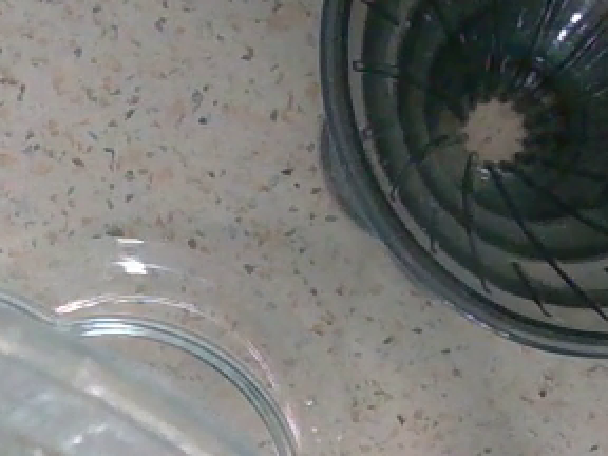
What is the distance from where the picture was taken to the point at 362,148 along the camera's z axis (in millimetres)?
144

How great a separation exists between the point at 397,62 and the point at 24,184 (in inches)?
4.25

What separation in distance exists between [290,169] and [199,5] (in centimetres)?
4.9

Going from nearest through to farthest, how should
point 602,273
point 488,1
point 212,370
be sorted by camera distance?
point 602,273 < point 488,1 < point 212,370

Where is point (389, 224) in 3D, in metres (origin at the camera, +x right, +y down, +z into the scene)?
(0.015, 0.000, 0.144)

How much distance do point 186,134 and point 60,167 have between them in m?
0.035

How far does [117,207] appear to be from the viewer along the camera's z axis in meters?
0.223

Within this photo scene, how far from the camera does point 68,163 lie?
0.223 m

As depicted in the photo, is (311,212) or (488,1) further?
(311,212)

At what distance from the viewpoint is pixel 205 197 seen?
22.4 centimetres

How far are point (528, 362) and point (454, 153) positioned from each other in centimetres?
6.4

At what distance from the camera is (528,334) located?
14.4 centimetres

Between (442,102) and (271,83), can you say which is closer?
(442,102)

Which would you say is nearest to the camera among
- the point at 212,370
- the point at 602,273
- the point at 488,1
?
the point at 602,273

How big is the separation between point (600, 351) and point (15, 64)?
164 millimetres

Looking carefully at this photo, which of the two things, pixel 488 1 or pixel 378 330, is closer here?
pixel 488 1

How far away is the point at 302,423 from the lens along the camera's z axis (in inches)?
8.77

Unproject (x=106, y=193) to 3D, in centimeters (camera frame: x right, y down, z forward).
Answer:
(-5.2, -0.9, 22.3)

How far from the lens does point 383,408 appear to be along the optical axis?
0.224 meters

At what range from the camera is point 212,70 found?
0.742 ft

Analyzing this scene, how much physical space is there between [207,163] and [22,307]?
0.204ft

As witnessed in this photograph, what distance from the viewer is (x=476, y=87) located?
0.718 feet

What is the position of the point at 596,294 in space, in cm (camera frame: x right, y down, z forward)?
(5.7, 1.3, 15.9)
